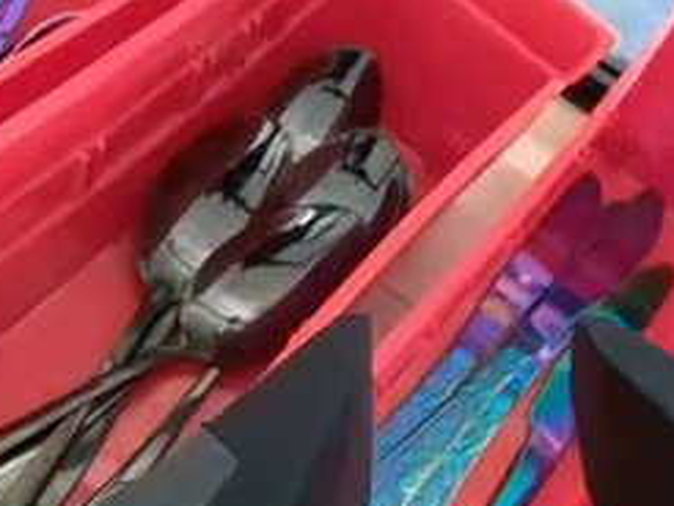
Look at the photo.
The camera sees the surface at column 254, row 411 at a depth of 8.0 centimeters.
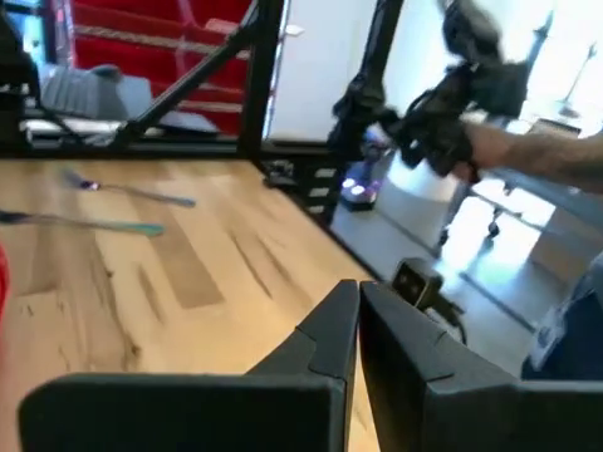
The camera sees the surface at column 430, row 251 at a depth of 267.4 centimeters.
